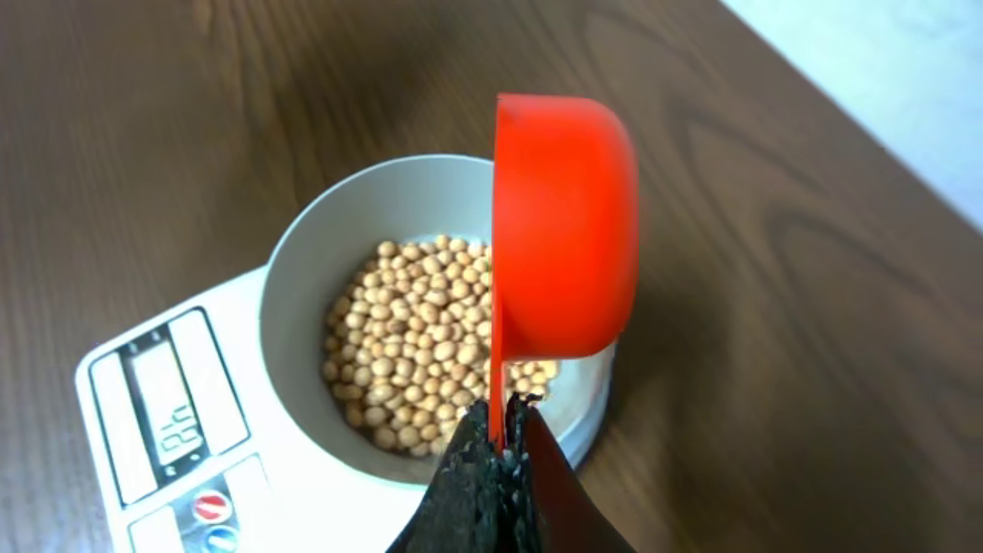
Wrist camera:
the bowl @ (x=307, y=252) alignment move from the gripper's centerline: Left: 2.6 inches, then up: 0.1 inches
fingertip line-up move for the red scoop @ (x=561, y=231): Right: 0.6 inches, then up: 1.5 inches
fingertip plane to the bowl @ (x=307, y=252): 3.9 inches
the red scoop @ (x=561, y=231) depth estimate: 3.8 inches
